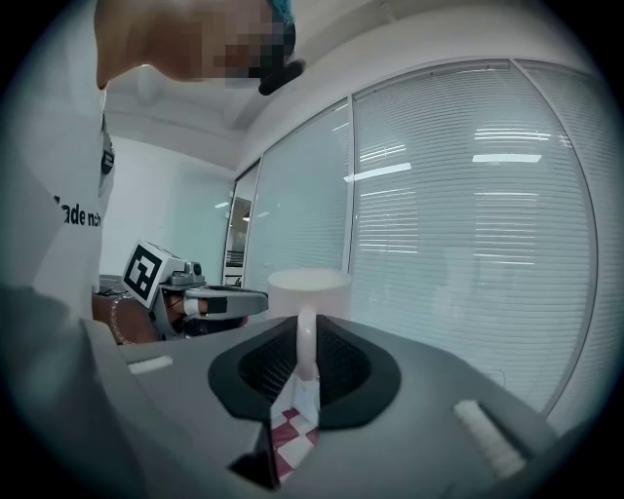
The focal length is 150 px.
Give me the depth of the point at x=420, y=302. In inches, please. Number only.
20.2
The point at x=340, y=239 — depth in inches? Number only.
32.6
In this picture, how far from the camera is the point at x=360, y=310 in inches? Number only.
27.5
The point at x=262, y=257 or the point at x=207, y=146, farther from camera?
point at x=207, y=146
which of the point at x=354, y=185 and the point at x=241, y=172 does the camera see from farther away
point at x=241, y=172
What's the distance between the point at x=340, y=239 and the point at x=354, y=185 in inches? Number only.
12.8
